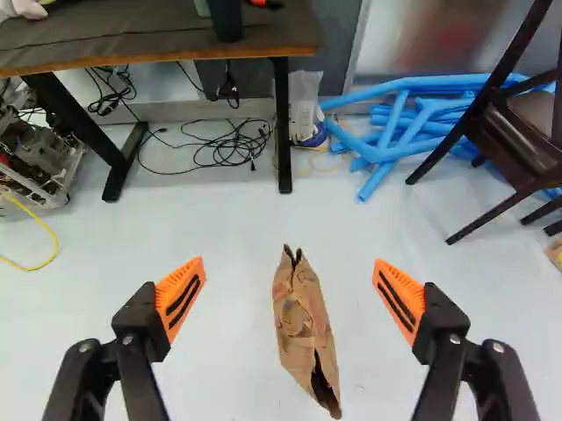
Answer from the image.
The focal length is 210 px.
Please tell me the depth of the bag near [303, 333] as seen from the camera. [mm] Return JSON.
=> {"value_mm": 522}
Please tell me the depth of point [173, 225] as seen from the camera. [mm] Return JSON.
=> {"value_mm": 990}
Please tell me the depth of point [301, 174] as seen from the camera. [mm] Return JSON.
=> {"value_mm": 1135}
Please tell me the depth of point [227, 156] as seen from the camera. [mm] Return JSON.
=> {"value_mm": 1203}
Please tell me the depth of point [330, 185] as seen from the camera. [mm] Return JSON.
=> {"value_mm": 1100}
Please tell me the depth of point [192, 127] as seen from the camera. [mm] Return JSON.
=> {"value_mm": 1330}
